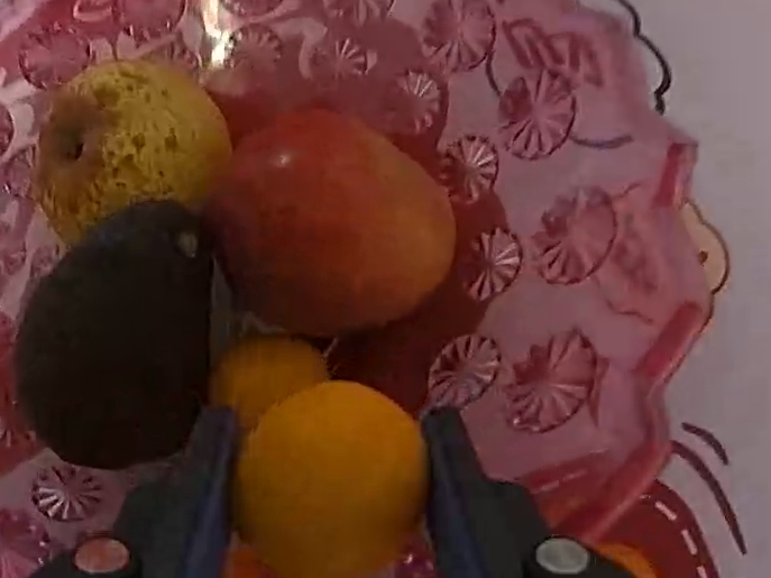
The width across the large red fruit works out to 6 cm.
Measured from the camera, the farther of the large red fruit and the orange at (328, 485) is the large red fruit.
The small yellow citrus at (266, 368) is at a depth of 19 cm.
